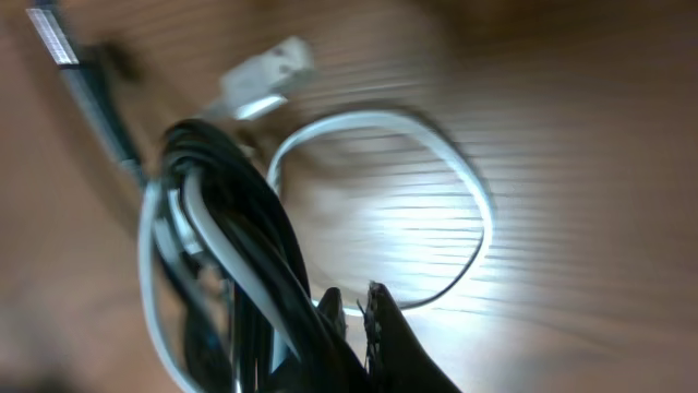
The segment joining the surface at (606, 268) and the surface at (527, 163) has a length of 0.05 meters.
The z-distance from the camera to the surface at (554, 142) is 0.12 meters.
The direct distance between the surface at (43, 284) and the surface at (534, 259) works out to 0.41 meters.
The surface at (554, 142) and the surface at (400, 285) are 0.10 meters apart.
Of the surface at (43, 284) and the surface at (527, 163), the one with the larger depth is the surface at (43, 284).
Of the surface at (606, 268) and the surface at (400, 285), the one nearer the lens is the surface at (606, 268).
